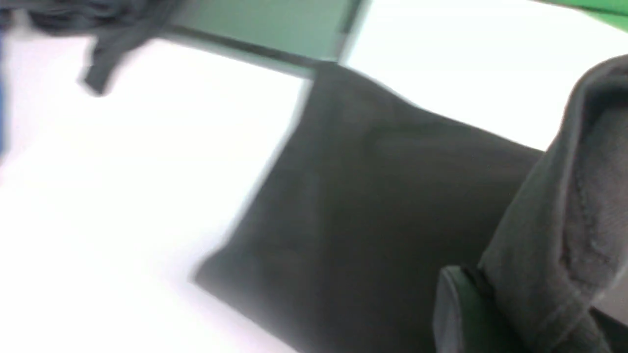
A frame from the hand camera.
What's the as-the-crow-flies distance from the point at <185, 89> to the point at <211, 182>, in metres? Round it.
About 0.11 metres, straight-line.
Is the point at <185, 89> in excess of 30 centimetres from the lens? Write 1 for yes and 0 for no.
1
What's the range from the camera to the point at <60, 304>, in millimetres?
That's 461 millimetres.
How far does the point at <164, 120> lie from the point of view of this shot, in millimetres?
The camera is 470 millimetres from the point at <164, 120>.
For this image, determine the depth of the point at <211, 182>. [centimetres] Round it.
Around 44 centimetres.
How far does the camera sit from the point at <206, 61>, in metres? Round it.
0.47 metres.
